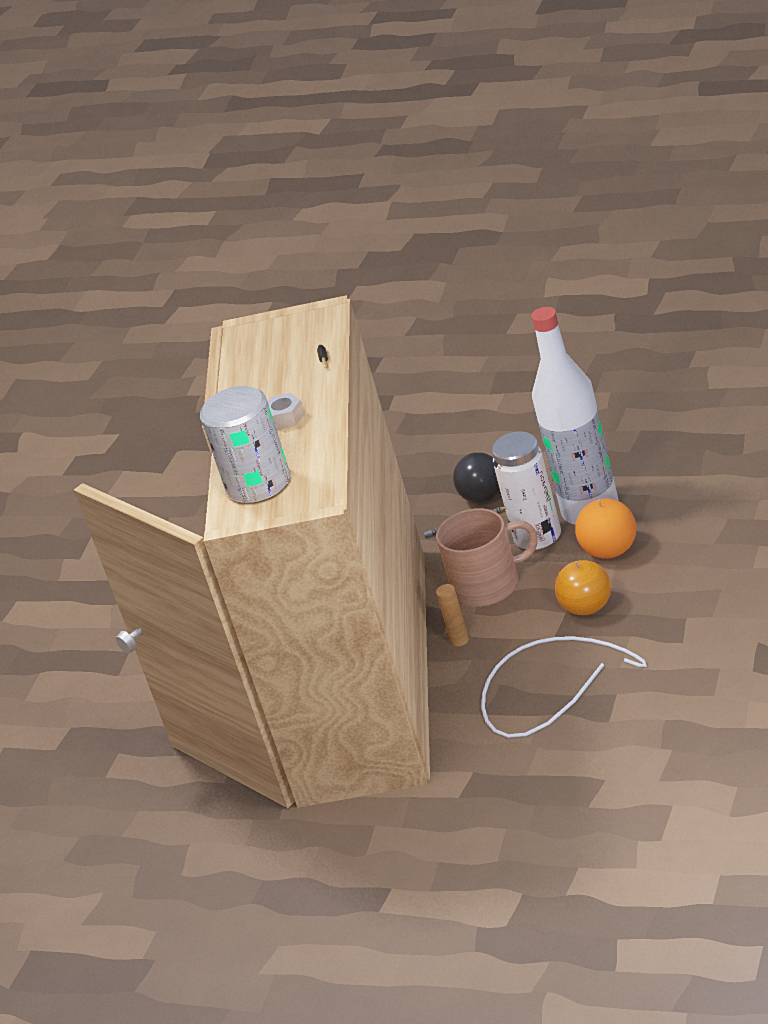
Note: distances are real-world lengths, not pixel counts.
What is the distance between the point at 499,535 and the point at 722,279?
705 mm

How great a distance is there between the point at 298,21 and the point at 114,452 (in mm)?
1301

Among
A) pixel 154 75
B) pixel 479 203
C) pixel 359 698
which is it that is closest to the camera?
pixel 359 698

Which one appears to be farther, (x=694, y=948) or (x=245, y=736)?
(x=245, y=736)

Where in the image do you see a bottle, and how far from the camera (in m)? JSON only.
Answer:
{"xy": [569, 423], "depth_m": 3.229}

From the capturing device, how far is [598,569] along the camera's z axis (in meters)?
3.16

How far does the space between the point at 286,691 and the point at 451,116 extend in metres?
1.63

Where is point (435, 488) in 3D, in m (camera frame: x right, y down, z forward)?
(0.069, -0.031, 3.466)

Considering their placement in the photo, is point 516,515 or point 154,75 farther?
point 154,75

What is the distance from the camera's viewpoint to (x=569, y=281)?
12.458ft

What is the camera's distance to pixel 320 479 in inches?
111.64

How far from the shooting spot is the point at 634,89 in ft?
13.82

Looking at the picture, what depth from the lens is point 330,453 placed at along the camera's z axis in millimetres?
2871

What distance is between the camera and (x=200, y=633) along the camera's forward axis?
9.568ft

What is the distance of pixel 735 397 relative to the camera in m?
3.47

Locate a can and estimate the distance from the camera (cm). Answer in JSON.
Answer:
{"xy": [245, 444], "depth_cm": 278.0}

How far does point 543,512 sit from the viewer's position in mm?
3271

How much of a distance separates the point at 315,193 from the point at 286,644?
1.47m

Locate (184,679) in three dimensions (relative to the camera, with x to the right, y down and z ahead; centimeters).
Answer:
(-23.2, 19.4, 302.2)
